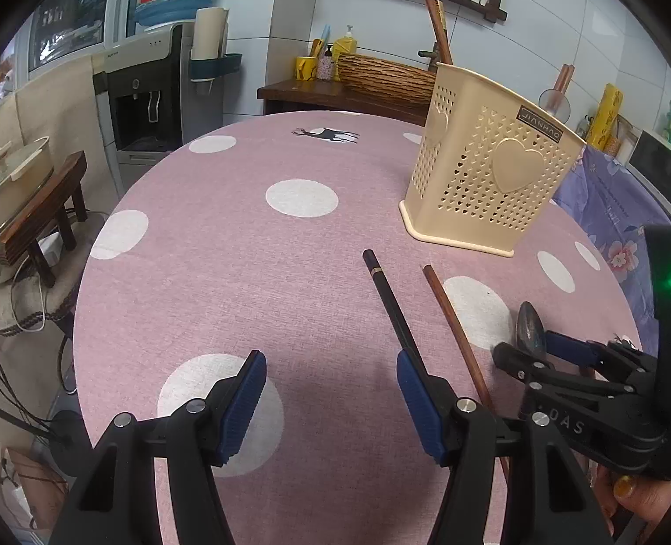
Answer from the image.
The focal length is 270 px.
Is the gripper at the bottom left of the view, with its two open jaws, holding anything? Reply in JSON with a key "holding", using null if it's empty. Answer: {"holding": null}
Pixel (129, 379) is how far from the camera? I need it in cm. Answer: 11.3 centimetres
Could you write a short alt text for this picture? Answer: Black grippers with blue pads reach over a pink polka-dot table with loose chopsticks and a cream utensil basket.
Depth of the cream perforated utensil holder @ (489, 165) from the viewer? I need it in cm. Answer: 17.5 centimetres
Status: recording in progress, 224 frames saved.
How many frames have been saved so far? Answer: 224 frames
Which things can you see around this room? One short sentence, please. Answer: I can see a pink spotted tablecloth, chopsticks, a spoon, a cream basket with a heart on it, a wicker basket, a water dispenser and black grippers.
